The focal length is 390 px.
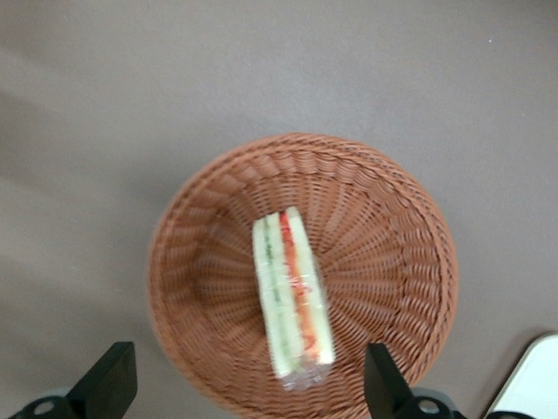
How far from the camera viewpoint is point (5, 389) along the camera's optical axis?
0.449 m

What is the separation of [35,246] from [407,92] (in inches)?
16.68

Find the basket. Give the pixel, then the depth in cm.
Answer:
(399, 279), 40.1 cm

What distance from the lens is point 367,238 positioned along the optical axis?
396 mm

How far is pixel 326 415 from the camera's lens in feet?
1.261

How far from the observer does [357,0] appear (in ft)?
1.234

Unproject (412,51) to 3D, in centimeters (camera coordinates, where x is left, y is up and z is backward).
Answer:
(-13.0, 15.3, -38.1)

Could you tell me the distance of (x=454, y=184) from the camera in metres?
0.400

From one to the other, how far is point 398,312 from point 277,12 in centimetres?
32.6

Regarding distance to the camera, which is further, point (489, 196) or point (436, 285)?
point (489, 196)

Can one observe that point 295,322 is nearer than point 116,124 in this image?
Yes

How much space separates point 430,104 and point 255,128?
0.176 metres

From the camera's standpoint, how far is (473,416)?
0.439 m

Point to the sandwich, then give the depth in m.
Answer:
(294, 297), 0.319 m

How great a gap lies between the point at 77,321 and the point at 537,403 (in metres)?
0.531

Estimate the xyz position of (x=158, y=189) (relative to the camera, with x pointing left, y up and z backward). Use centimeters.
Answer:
(12.6, 2.0, -40.9)

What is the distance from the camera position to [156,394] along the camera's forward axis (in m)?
0.445

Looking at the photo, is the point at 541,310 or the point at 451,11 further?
the point at 541,310

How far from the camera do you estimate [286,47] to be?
384mm
